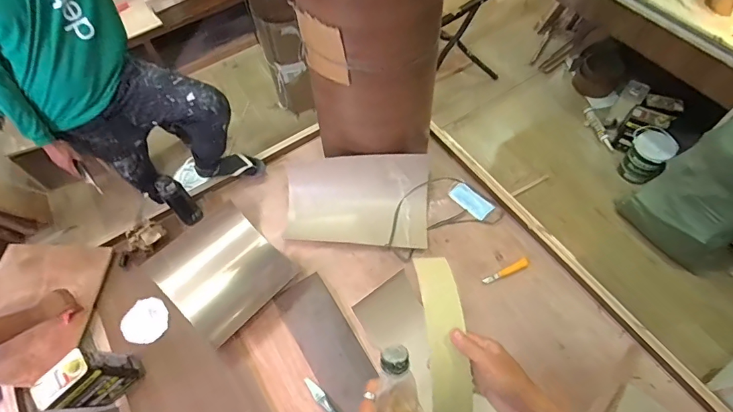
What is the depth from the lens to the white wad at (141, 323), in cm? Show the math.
Opposite edges: (120, 323), (168, 323)
True size across the line of sight ≈ 18.9 cm
Size in pixels = 168 - 120 = 48 px
Focal length ≈ 420 px
Distance = focal length * true size / size in pixels = 420 * 18.9 / 48 = 165.4 cm
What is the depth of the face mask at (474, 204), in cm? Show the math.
Opposite edges: (453, 187), (488, 215)
True size across the line of sight ≈ 20.0 cm
Size in pixels = sqrt((488 - 453)^2 + (215 - 187)^2) = 45 px
Distance = focal length * true size / size in pixels = 420 * 20.0 / 45 = 186.7 cm
